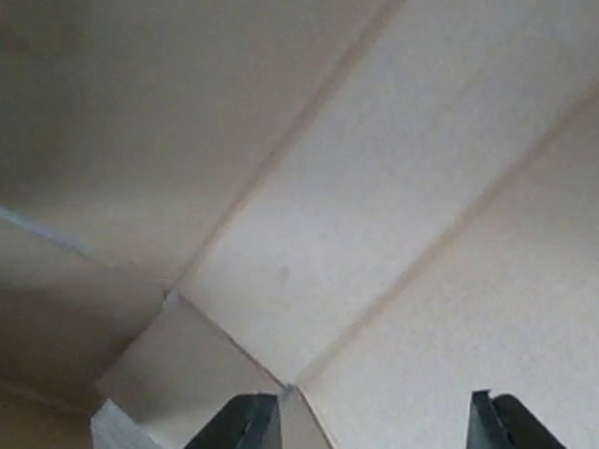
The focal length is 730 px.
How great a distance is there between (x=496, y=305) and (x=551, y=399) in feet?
0.090

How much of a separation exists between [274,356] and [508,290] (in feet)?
0.321

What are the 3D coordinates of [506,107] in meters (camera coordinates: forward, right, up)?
(0.191, 0.056, 0.031)

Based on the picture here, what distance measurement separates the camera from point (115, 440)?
1.115 ft

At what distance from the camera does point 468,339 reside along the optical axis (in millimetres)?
200

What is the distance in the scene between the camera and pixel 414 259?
21.5cm

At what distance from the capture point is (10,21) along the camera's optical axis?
186 millimetres

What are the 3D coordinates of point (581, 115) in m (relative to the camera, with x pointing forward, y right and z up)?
(0.177, 0.071, 0.027)

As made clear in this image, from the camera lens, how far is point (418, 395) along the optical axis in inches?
8.36

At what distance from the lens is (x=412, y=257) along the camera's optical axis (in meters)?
0.215

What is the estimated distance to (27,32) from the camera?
18.9 cm

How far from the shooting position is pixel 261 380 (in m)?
0.266

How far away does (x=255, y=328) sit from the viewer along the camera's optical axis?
0.265 metres

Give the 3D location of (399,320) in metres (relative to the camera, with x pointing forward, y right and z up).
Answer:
(0.219, 0.030, -0.029)
